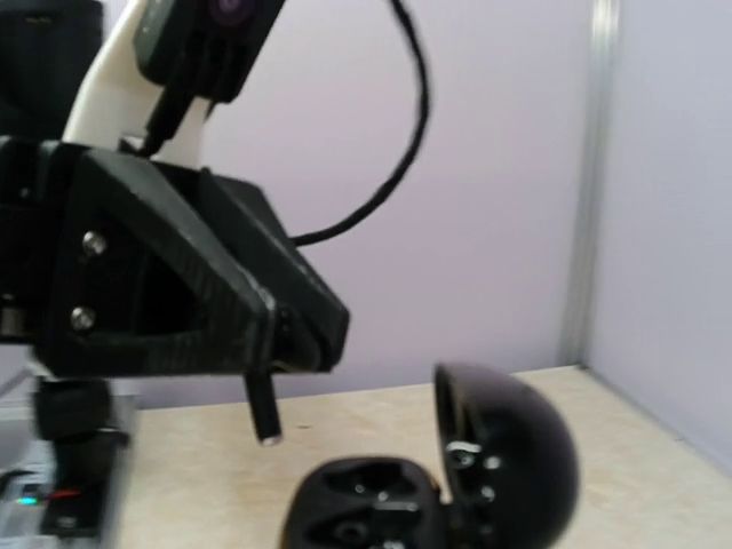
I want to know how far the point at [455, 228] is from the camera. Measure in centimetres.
89.7 cm, roughly.
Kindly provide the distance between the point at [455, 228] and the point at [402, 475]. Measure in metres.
Just about 0.814 m.
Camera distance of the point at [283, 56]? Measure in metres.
Somewhere near 0.758 m.
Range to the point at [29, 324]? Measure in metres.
About 0.160 m.
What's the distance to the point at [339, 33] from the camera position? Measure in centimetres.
Around 76.8 cm.
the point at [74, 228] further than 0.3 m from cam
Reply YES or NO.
NO.
